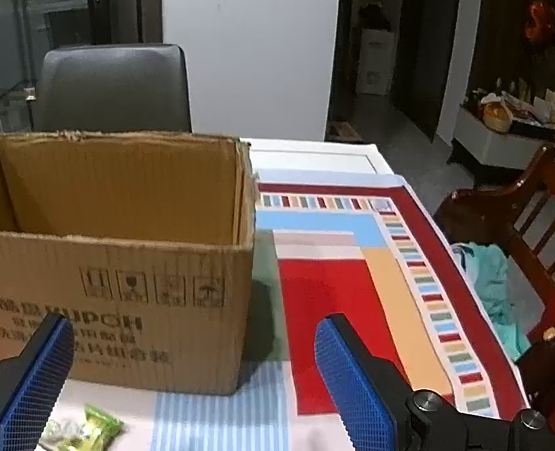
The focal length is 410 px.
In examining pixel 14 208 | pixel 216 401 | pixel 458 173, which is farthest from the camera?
pixel 458 173

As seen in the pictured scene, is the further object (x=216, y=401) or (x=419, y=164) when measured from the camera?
(x=419, y=164)

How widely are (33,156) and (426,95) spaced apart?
116.31 inches

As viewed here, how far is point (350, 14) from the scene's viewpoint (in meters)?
3.171

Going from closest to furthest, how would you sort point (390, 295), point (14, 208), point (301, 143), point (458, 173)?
point (14, 208), point (390, 295), point (301, 143), point (458, 173)

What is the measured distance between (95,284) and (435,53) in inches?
116.93

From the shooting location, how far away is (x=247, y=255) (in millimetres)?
205

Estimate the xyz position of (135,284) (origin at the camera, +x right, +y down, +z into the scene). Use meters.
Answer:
(-0.076, 0.033, 0.209)

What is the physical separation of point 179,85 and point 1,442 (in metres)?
0.883

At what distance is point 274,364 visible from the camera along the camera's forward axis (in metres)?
0.320

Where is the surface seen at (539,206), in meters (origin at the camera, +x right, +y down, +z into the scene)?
(0.509, -0.029, 0.660)

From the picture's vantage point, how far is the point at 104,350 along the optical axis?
0.244m

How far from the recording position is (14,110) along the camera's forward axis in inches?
54.35

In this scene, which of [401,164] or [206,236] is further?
[401,164]

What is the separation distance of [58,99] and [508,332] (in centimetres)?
105.0

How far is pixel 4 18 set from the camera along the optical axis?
114.1 centimetres

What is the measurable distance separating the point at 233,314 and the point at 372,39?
11.165 feet

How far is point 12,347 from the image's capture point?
9.63 inches

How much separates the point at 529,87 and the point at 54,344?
2751mm

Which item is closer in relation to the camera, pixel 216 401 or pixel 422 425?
pixel 422 425

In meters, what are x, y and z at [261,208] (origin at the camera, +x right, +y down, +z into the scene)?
(-0.020, -0.022, 0.507)

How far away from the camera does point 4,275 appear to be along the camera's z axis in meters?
0.201

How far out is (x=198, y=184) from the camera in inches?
13.17
